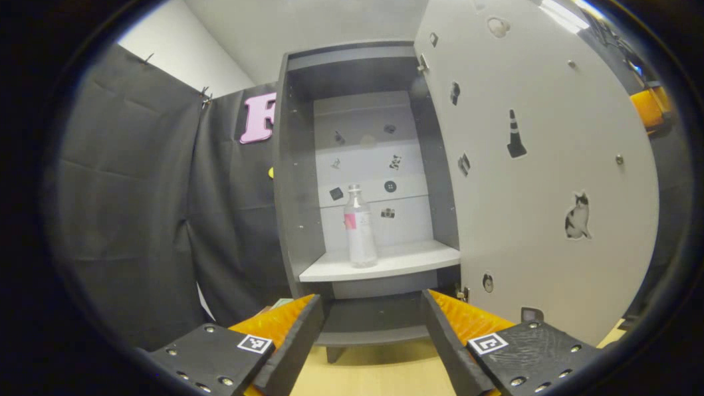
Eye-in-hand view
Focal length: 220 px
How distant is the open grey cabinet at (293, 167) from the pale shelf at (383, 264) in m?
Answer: 0.343 m
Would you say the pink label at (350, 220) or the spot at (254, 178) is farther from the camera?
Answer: the spot at (254, 178)
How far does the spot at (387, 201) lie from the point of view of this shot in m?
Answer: 0.710 m
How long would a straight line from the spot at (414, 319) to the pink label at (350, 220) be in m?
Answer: 0.362 m
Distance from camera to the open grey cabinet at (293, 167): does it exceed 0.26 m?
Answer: yep
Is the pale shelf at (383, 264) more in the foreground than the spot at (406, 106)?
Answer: yep
